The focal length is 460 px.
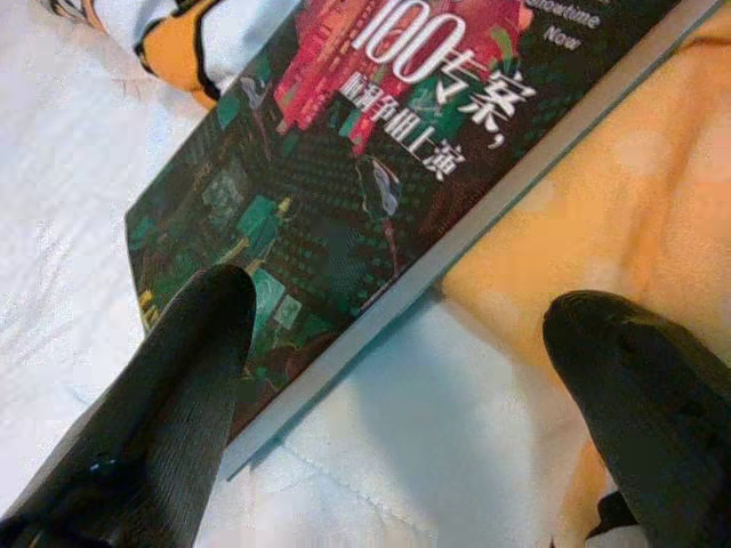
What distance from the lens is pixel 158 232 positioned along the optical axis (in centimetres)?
19.2

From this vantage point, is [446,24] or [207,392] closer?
[207,392]

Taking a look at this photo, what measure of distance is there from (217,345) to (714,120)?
10.8 cm

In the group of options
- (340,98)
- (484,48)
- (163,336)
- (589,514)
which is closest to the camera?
(163,336)

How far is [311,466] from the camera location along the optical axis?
131 millimetres

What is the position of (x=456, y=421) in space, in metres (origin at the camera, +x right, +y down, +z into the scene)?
(0.023, 0.038, 0.114)

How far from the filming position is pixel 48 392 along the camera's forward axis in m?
0.205

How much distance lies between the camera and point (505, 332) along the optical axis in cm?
11.2

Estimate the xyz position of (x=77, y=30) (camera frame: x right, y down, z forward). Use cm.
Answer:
(-23.9, -19.7, 38.1)

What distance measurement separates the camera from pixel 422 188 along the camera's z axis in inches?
4.60

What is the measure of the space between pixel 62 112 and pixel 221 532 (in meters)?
0.320

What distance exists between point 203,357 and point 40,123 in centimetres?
36.2

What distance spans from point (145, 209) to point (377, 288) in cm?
13.7

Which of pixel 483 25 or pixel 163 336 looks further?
pixel 483 25

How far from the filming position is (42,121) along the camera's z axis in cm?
34.0

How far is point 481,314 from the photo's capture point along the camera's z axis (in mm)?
115

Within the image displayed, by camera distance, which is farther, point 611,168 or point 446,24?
point 446,24

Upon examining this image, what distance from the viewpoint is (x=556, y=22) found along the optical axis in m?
0.109

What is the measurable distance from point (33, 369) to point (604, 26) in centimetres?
26.2

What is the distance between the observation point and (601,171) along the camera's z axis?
0.105 m

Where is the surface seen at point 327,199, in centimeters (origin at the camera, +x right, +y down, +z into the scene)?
(-1.1, -2.0, 13.7)

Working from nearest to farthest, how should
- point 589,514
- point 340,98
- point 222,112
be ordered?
point 589,514, point 340,98, point 222,112
